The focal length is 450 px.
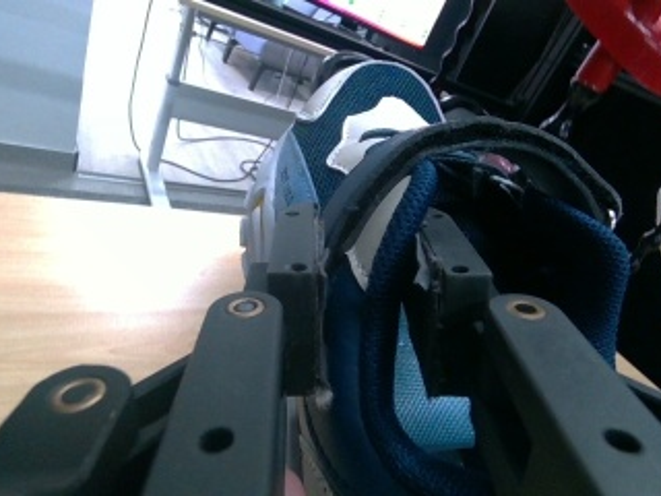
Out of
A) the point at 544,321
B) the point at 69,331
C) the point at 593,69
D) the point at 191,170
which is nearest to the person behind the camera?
the point at 544,321

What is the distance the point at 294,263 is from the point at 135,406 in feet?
0.118

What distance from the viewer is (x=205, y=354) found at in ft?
0.213

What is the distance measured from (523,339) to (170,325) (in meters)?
0.347

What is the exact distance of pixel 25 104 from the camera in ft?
4.636

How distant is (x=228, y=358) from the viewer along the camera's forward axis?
0.210ft

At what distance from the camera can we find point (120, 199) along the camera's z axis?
1.599 meters

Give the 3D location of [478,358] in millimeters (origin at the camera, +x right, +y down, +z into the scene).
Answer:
(27, 20, 81)

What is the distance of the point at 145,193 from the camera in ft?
5.547

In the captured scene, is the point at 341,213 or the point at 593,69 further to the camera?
the point at 593,69

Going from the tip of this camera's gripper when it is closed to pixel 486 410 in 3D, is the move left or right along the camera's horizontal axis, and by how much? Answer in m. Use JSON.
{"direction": "right", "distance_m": 0.021}

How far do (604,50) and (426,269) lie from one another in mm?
188

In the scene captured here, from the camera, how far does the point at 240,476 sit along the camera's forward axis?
47 millimetres

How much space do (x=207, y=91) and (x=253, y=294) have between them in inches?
71.24

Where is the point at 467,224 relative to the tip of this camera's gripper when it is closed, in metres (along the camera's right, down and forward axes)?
(0.038, -0.003, 0.034)

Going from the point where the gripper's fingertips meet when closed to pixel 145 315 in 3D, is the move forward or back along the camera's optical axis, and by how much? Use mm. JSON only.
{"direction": "forward", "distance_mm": 261}

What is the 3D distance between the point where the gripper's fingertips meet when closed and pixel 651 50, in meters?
0.185

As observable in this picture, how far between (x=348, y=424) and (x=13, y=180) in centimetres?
171.2

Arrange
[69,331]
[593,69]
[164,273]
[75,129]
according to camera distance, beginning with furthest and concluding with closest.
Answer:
1. [75,129]
2. [164,273]
3. [69,331]
4. [593,69]

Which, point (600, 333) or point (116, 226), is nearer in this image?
point (600, 333)

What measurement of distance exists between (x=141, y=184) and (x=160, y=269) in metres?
1.448

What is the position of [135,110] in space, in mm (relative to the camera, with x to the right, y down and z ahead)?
(-795, -560, 1821)

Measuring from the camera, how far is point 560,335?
6.7cm

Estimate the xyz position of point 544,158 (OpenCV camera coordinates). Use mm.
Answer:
(53, -22, 111)

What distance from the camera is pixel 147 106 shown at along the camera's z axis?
1.760 metres

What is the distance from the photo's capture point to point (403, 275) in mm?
97

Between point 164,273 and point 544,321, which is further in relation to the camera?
point 164,273
